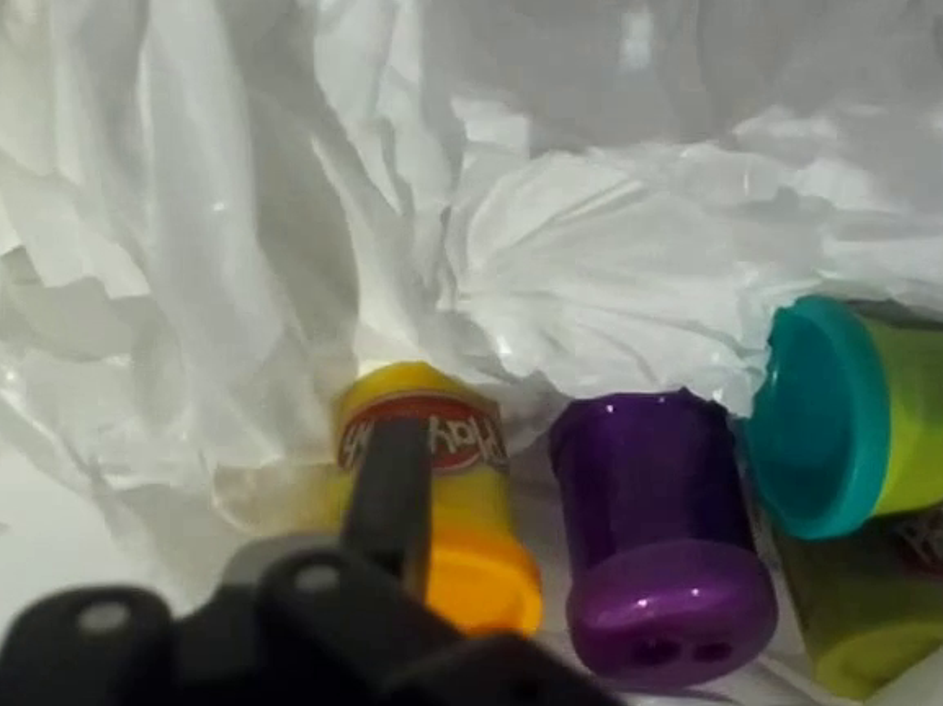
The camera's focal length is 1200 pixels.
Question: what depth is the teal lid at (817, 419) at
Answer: 24.7 centimeters

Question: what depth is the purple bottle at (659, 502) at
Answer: 25.6 centimeters

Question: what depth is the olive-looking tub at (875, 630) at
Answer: 25.6 centimeters

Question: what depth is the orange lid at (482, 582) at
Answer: 24.2 centimeters

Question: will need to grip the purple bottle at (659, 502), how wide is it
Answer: 4.1 centimeters

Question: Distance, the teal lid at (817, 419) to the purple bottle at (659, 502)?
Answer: 3.8 centimeters

